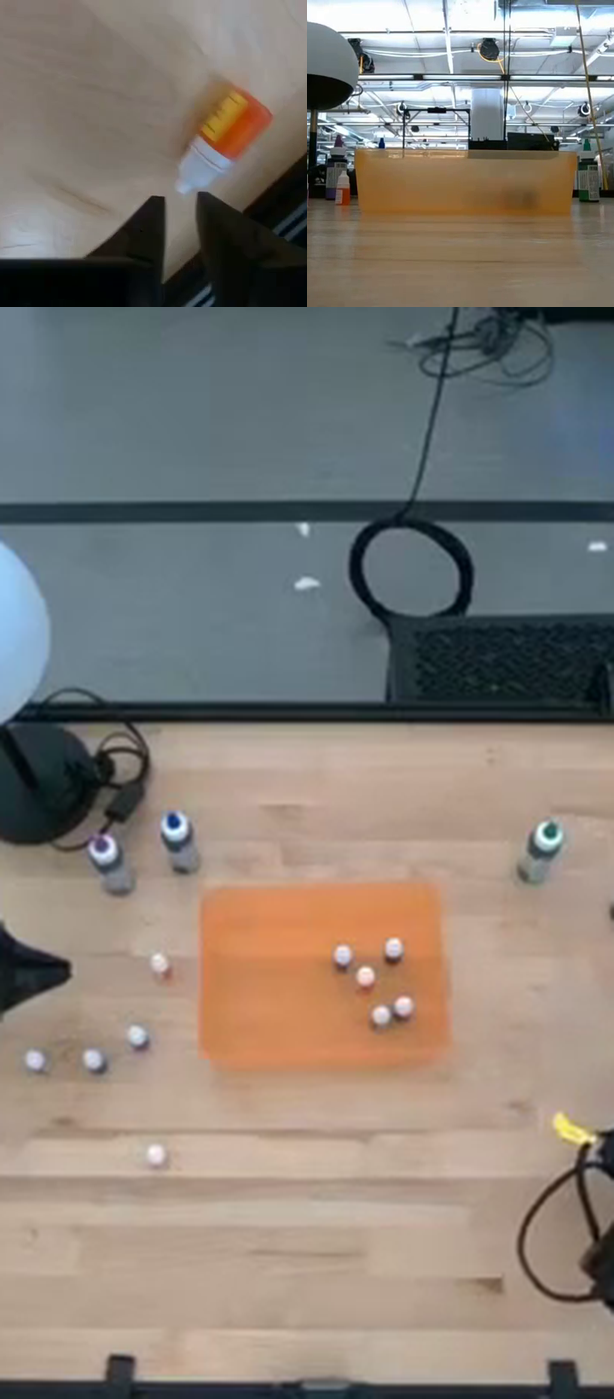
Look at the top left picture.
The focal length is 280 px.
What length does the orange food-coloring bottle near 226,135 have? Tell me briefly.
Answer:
It's 2.1 in long.
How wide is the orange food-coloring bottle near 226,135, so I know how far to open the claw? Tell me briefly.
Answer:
That'd be about 0.7 in.
